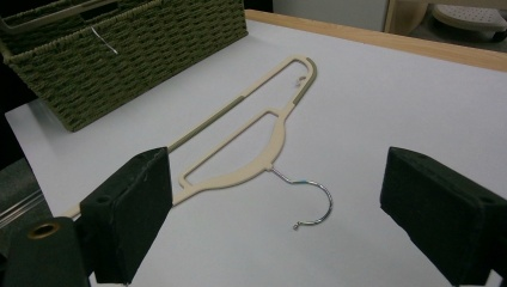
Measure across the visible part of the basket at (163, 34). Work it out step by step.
Actual size ≈ 37.1 cm
Opposite edges: (28, 83), (245, 27)
Apparent size = √((245 − 28)² + (83 − 27)²) = 224 px
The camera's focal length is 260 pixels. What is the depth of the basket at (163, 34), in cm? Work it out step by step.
Distance from the camera = focal length × actual size ÷ apparent size = 260 × 37.1 ÷ 224 = 43.1 cm
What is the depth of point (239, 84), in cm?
41.0
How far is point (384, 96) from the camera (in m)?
0.334
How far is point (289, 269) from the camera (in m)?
0.206
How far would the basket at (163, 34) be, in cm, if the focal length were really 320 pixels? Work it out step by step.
Distance from the camera = focal length × actual size ÷ apparent size = 320 × 37.1 ÷ 224 = 53.0 cm
